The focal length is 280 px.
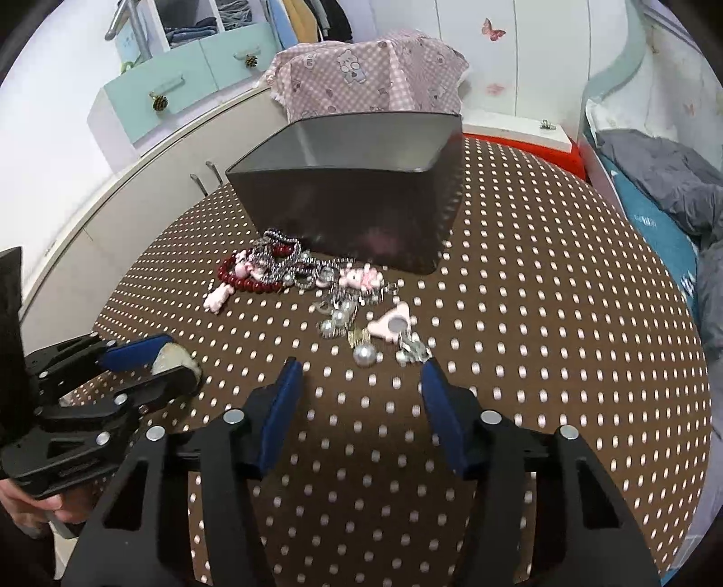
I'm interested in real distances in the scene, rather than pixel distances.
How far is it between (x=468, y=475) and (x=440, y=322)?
0.088 m

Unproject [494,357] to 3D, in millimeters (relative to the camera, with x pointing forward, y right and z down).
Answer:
(122, 65, 31)

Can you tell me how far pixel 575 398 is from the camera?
98 mm

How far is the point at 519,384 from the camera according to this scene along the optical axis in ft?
0.363

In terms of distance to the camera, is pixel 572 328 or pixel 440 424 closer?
pixel 440 424

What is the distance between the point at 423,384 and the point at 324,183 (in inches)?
4.30

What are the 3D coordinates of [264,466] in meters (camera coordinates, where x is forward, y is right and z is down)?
(0.062, -0.026, 0.046)

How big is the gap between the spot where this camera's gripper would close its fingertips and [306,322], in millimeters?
48

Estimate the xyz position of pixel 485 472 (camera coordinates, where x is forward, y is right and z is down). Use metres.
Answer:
(0.054, 0.031, 0.044)

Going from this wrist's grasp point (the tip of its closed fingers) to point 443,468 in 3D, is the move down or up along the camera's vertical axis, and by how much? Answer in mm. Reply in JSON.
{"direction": "down", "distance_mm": 36}

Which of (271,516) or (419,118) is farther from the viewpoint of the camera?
(419,118)

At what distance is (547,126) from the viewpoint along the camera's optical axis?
0.955 metres

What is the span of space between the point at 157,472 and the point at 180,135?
2.830ft

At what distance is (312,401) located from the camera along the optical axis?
128 millimetres

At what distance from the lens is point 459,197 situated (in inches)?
7.28

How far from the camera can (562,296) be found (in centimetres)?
13.2

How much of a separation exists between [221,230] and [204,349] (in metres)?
0.136

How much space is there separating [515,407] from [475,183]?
0.182 metres

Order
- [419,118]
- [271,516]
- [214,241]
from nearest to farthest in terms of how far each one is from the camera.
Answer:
[271,516] → [419,118] → [214,241]

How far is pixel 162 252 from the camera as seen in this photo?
0.254m

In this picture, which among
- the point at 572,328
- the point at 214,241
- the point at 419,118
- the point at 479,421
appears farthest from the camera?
the point at 214,241

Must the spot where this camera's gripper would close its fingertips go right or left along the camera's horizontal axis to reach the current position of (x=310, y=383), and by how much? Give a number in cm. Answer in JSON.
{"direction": "left", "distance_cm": 2.6}

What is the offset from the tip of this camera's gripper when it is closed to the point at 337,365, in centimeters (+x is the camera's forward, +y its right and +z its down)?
(0.8, -1.2, -0.1)

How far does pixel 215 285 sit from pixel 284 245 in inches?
2.55

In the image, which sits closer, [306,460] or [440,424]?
[440,424]

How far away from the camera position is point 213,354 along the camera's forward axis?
15.6 centimetres

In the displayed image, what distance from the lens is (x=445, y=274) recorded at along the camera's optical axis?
0.520ft
